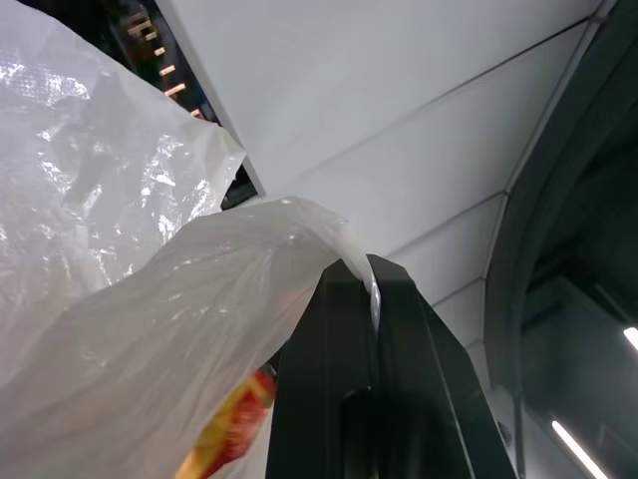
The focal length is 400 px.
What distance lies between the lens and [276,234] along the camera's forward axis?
0.335 feet

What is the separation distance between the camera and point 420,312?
6.8cm

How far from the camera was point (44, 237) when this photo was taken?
13.4 centimetres

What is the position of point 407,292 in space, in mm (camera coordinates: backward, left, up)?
(-72, -16, -9)

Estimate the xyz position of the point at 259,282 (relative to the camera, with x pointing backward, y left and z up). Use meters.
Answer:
(-0.104, 0.016, -0.011)

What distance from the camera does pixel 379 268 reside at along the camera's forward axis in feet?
0.25

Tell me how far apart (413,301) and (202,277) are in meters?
0.06

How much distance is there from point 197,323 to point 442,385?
7.0cm

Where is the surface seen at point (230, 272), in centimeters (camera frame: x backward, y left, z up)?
(-10.7, 2.4, -0.9)

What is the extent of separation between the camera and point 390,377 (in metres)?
0.06

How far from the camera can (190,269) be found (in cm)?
11.1

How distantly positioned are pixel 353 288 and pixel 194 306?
53 millimetres

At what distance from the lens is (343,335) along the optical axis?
6.8 centimetres

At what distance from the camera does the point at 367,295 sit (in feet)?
0.24

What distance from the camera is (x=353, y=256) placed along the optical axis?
80 mm

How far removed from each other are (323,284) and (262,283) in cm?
3.3

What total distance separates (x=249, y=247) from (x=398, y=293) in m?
0.05
